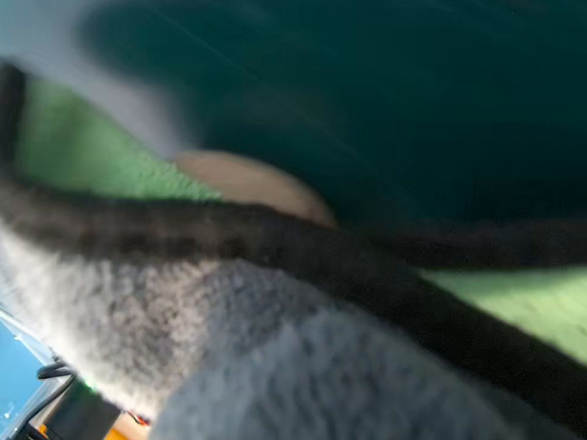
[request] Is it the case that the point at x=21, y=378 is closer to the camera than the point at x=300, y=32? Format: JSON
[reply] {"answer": false}
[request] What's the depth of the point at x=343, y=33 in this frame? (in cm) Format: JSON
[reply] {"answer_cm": 7.0}
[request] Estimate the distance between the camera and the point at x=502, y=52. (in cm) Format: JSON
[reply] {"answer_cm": 6.3}
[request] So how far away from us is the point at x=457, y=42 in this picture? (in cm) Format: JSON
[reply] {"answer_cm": 6.4}
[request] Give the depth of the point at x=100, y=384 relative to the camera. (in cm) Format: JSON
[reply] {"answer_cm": 7.3}
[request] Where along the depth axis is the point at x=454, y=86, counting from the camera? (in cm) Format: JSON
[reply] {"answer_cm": 6.9}
